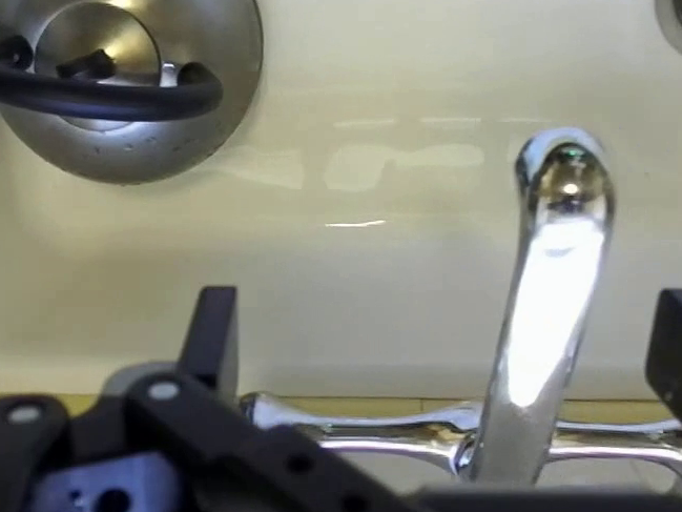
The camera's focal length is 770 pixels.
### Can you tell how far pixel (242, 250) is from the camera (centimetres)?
about 63.6 centimetres

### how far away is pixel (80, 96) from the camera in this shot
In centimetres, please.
about 36.3 centimetres

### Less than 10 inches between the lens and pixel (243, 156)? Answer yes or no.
no

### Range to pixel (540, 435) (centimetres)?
about 28.5 centimetres

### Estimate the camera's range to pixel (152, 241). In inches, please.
about 25.0 inches

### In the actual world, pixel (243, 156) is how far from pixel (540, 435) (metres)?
about 0.391 metres

